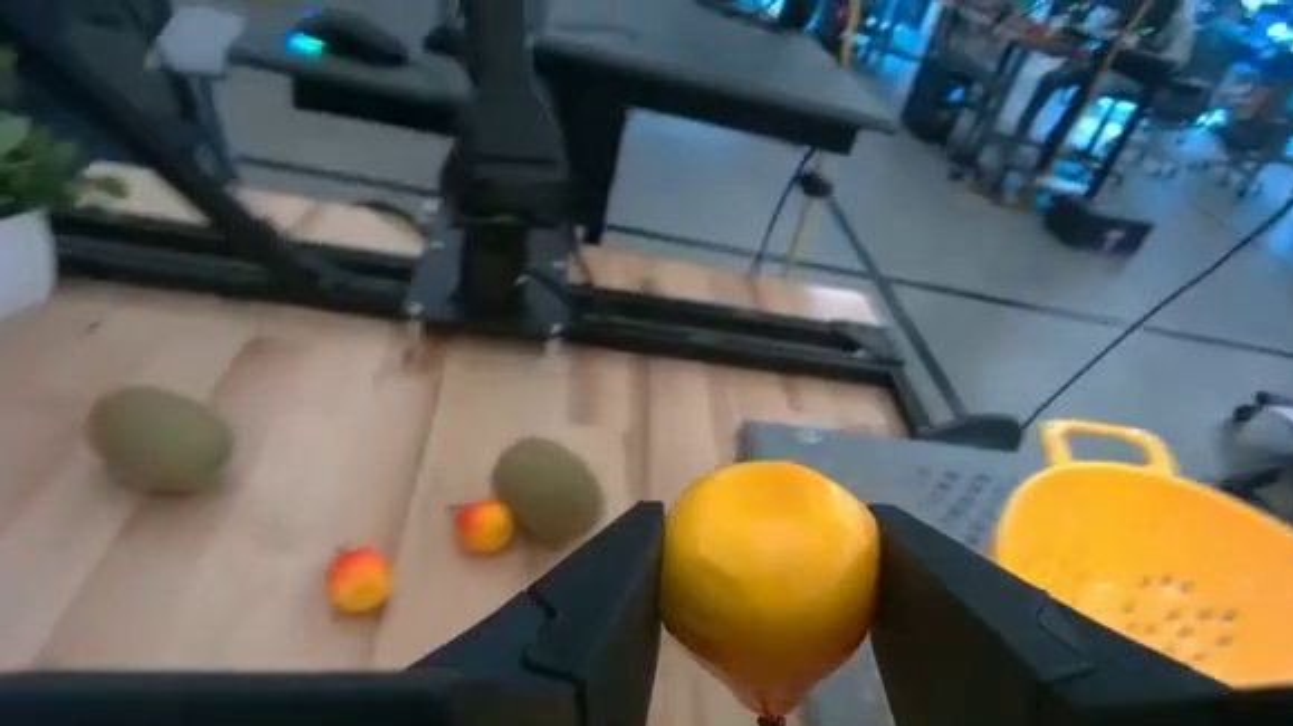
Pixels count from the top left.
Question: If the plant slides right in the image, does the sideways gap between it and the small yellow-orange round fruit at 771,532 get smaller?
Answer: yes

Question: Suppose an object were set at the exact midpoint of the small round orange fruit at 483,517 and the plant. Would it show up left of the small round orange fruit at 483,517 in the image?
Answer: yes

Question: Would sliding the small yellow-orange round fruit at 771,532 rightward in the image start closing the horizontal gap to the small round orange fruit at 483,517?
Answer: no

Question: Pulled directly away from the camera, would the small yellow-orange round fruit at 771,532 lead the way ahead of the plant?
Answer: no

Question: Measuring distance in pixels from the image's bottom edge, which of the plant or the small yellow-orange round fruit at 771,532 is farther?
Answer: the plant

